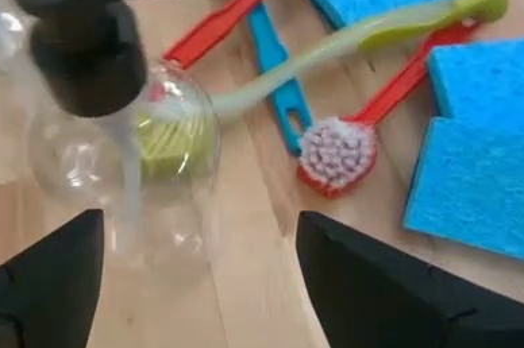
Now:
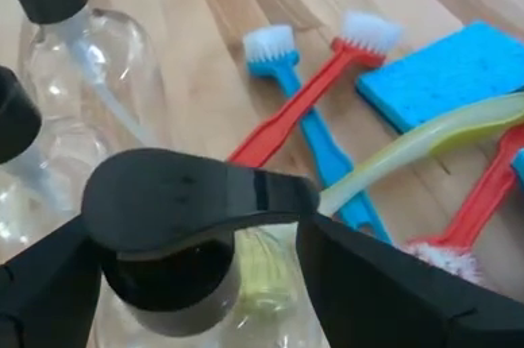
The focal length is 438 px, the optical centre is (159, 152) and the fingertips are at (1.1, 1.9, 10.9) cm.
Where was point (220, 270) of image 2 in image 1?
[117, 48]
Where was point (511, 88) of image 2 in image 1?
out of view
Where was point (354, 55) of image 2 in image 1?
out of view
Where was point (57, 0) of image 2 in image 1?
out of view
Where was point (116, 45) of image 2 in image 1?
out of view
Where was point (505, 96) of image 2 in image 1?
[432, 2]
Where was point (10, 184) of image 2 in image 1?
out of view
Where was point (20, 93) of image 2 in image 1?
out of view
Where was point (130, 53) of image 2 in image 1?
out of view
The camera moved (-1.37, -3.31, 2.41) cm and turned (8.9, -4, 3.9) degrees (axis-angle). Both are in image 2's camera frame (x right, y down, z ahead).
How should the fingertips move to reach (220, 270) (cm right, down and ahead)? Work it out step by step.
Match in image 1: (117, 48)
Lens distortion: small
Without the rotation = (117, 48) rotated by (-8.9, 4, -3.9) degrees = (144, 120)
Parallax in y = 120 − 270 = -150 px
Pixels from centre = 120 − 152 = -32 px
Depth = (focal length × move down − pixels from centre × move ahead) ÷ parallax = (438 × (-3.31) − (-32) × 2.41) ÷ (-150) = (-1449.78 − (-77.12)) ÷ (-150) = -1372.66 ÷ (-150) = 9.2 cm
Right of the camera = (x − centre x) × depth ÷ focal length = (220 − 159) × 9.2 ÷ 438 = 1.3 cm
Down from the camera = (y − centre y) × depth ÷ focal length = (270 − 152) × 9.2 ÷ 438 = 2.5 cm
From the fingertips = (right, down, depth) − fingertips = (1.3, 2.5, 9.2) − (1.1, 1.9, 10.9) = (0.2, 0.6, -1.7) cm
Would closing now pinch that exact spot? yes
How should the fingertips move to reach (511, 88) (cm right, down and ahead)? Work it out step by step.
Match in image 1: out of view, so can't triangulate
Depth ≈ 26.8 cm
Right of the camera ≈ 21.9 cm
Down from the camera ≈ -4.0 cm
From the fingertips = (right, down, depth) − fingertips = (21.9, -4.0, 26.8) − (1.1, 1.9, 10.9) = (20.8, -5.9, 15.9) cm
Would closing now pinch that exact spot? no
